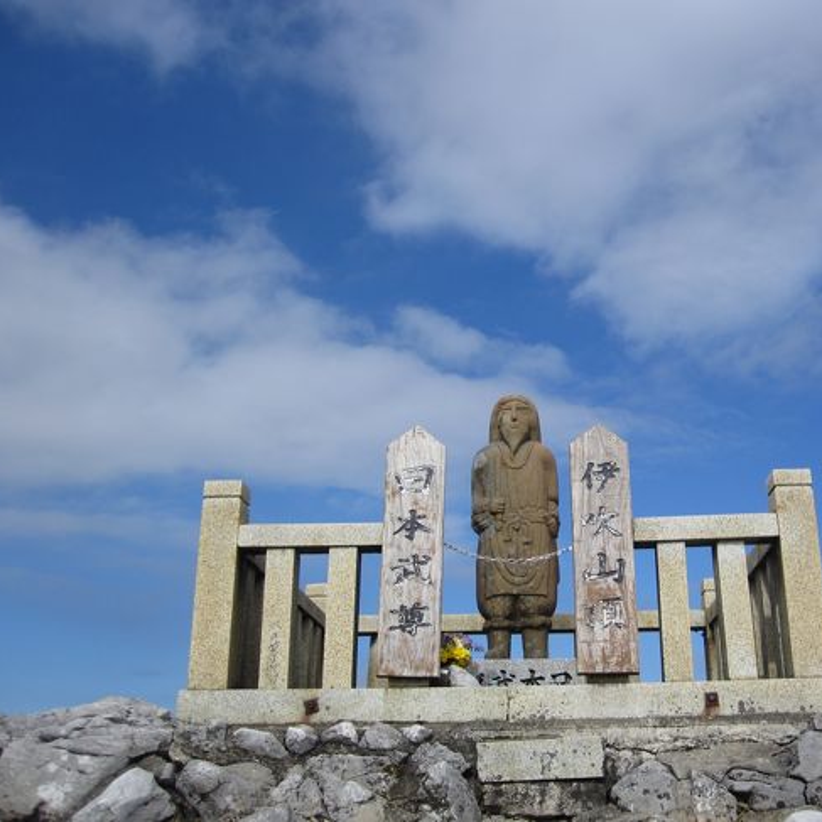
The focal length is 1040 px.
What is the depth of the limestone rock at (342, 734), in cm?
819.5
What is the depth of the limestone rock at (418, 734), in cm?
823.4
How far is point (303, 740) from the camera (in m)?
8.172
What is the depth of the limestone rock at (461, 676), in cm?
909.4
